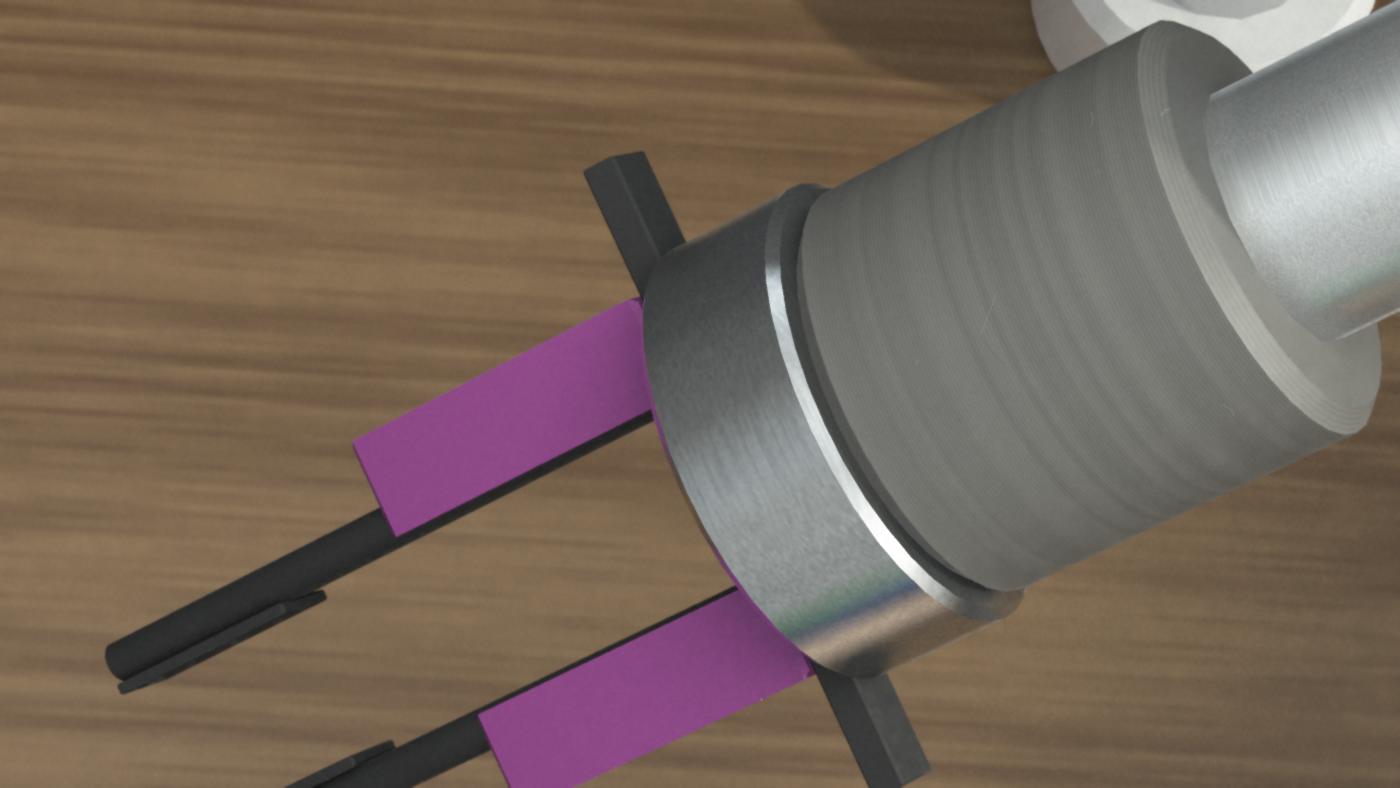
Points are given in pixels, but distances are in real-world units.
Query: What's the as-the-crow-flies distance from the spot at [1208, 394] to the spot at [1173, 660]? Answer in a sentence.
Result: They're about 0.283 meters apart.
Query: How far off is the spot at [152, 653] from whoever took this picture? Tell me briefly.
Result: 0.778 meters.
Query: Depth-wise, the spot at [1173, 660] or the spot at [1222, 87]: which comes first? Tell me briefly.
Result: The spot at [1222, 87], I think.
